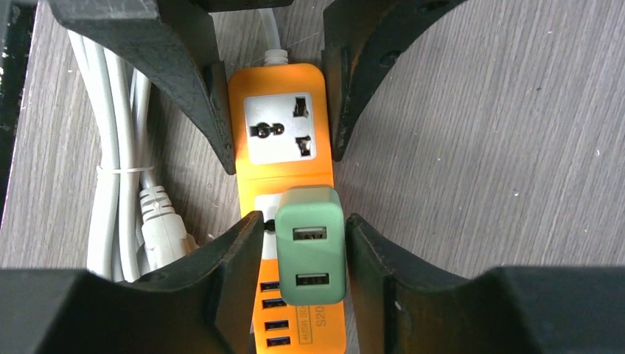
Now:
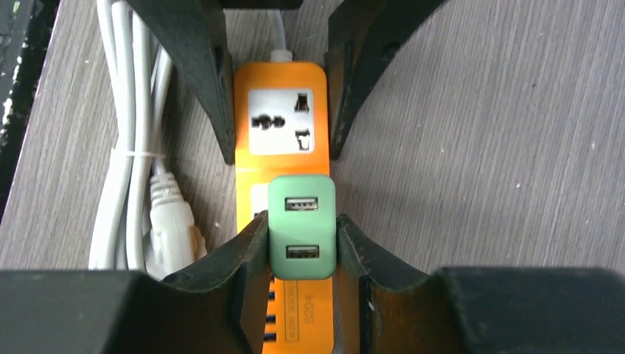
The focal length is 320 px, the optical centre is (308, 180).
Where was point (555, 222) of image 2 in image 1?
[553, 231]
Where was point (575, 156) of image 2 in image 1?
[578, 164]
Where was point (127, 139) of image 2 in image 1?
[111, 157]
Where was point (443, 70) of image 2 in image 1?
[442, 74]
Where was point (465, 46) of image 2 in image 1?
[466, 48]
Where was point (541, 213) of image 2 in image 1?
[539, 222]
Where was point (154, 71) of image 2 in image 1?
[132, 89]
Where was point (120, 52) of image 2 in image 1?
[99, 72]
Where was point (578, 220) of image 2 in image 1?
[577, 229]
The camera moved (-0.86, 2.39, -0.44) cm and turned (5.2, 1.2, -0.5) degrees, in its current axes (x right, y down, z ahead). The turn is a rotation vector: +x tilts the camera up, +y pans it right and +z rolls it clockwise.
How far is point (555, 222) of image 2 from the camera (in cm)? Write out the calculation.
In image 1: (553, 231)
Lens distortion: small
With the camera's turn undone = (553, 231) rotated by (-5.2, -1.2, 0.5) degrees = (546, 262)
Parallax in y = 262 - 222 = 40 px
Pixels from centre = 262 - 180 = 82 px
Depth = (focal length · move down - pixels from centre · move ahead) / parallax = (320 · 2.39 - 82 · (-0.44)) / 40 = (764.8 - (-36.08)) / 40 = 800.88 / 40 = 20.0 cm
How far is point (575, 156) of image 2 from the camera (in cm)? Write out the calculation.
In image 1: (578, 164)
Lens distortion: small
With the camera's turn undone = (578, 164) rotated by (-5.2, -1.2, 0.5) degrees = (567, 195)
Parallax in y = 195 - 156 = 39 px
Pixels from centre = 195 - 180 = 15 px
Depth = (focal length · move down - pixels from centre · move ahead) / parallax = (320 · 2.39 - 15 · (-0.44)) / 39 = (764.8 - (-6.6)) / 39 = 771.4 / 39 = 19.8 cm
